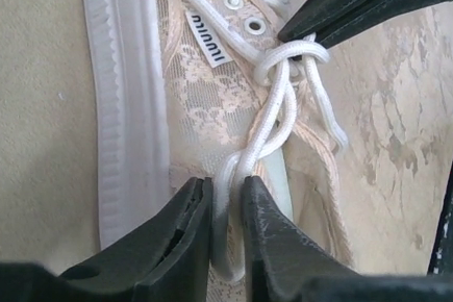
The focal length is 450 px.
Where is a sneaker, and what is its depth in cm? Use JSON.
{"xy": [215, 109], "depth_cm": 16.6}
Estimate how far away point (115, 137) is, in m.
0.181
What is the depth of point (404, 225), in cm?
35.3
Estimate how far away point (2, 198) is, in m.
0.163
